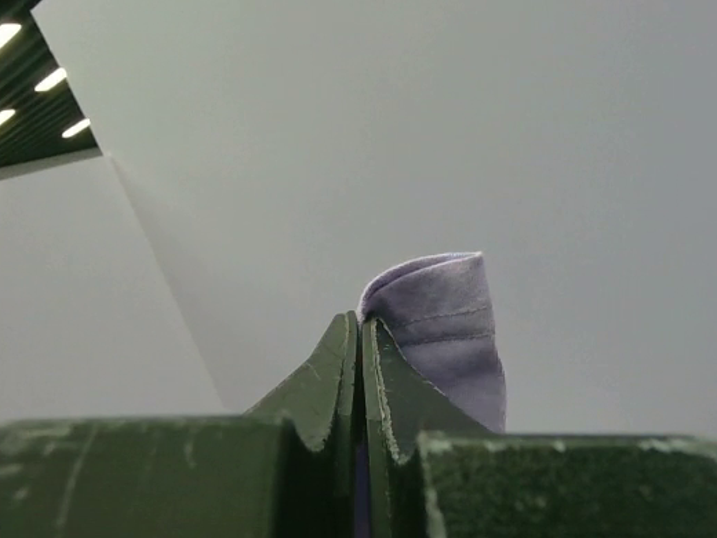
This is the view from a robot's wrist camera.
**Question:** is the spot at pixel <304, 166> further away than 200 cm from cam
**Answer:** nope

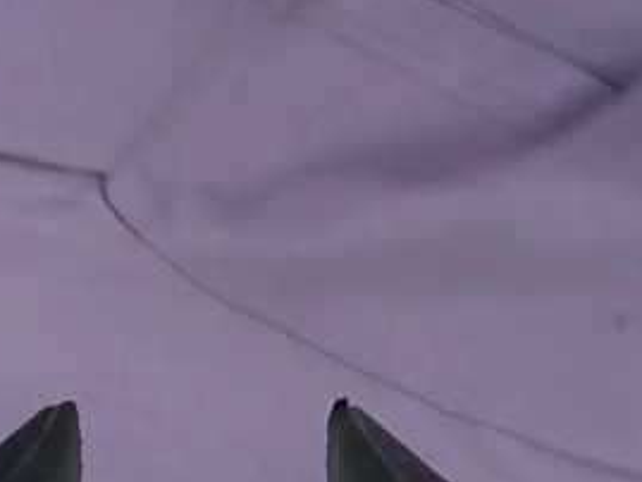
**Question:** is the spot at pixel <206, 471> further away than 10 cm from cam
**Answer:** yep

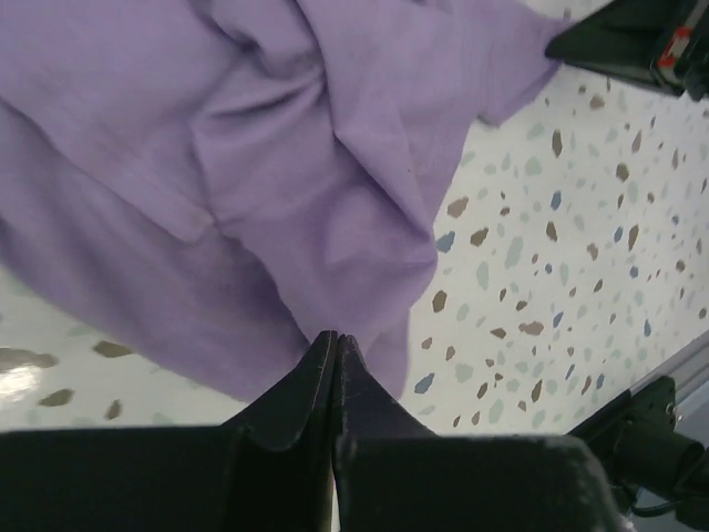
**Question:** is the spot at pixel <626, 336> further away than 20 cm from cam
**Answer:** yep

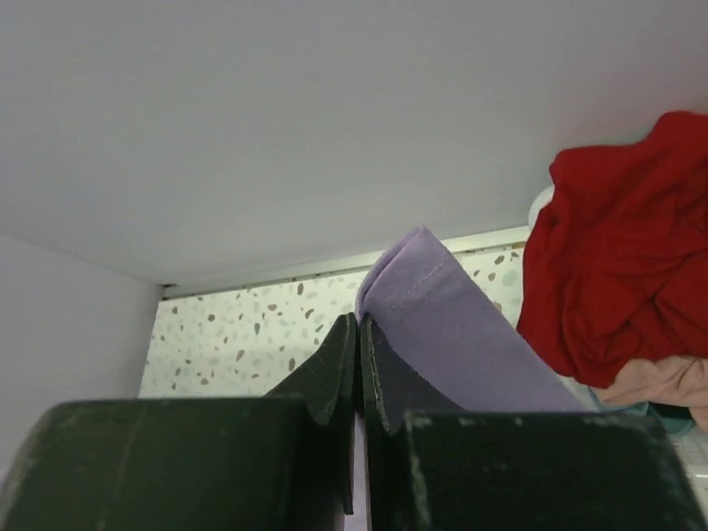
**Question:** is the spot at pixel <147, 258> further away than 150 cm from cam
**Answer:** nope

